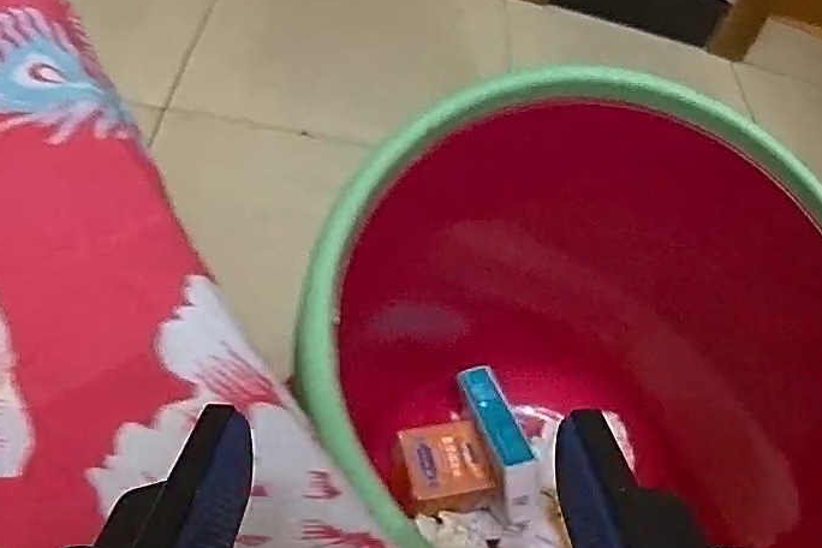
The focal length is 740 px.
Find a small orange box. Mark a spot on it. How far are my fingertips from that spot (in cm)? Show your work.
Where the fingertips would meet: pixel (409, 427), depth ≈ 13.1 cm
Small orange box: pixel (442, 464), depth ≈ 41.1 cm
Ahead = object depth - fingertip depth = 41.1 - 13.1 = 28.0 cm
Right of the fingertips ≈ 1.9 cm
Down from the fingertips ≈ 9.7 cm
Straight-line distance = √(ahead² + right² + down²) = √(28.0² + 1.9² + 9.7²) = 29.7 cm
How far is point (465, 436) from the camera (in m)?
0.425
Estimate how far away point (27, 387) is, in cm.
16.2
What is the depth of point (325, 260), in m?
0.248
